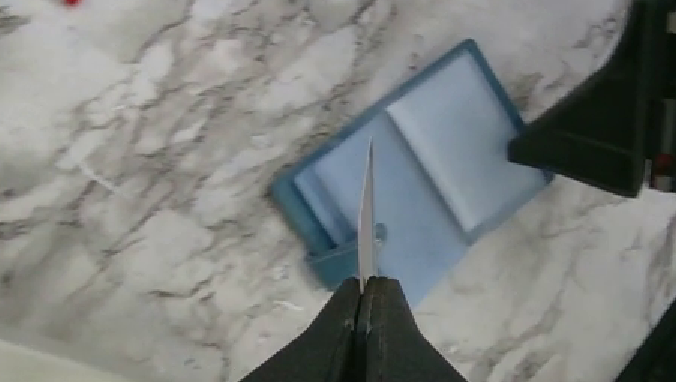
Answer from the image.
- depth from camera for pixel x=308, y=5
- 36.2 cm
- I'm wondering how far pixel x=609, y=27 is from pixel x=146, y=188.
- 35.6 cm
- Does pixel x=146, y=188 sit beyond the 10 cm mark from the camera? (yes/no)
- Yes
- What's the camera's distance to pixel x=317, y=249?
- 34.4 cm
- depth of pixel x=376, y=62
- 37.8 cm
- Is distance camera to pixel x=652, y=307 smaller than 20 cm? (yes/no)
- No
